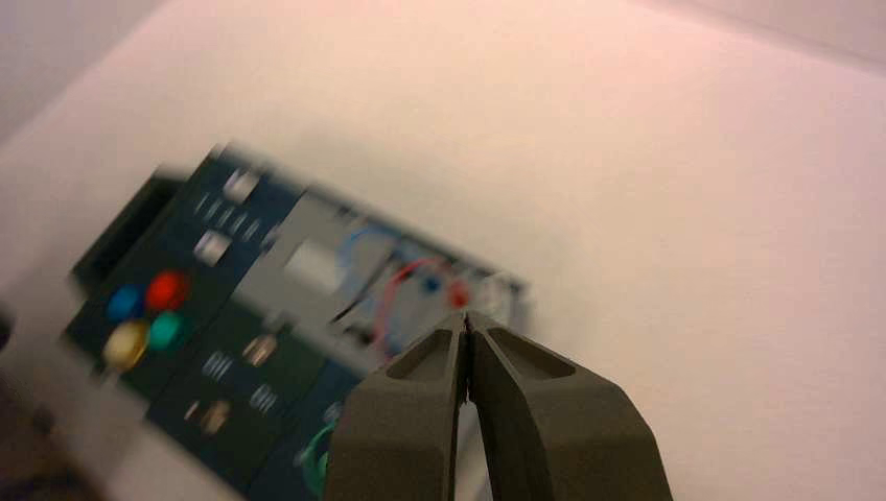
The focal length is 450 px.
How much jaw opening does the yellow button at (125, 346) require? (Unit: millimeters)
roughly 30 millimeters

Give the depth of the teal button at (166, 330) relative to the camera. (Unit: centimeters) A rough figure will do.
roughly 33 centimeters

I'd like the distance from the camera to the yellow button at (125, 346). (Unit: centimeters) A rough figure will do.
roughly 33 centimeters

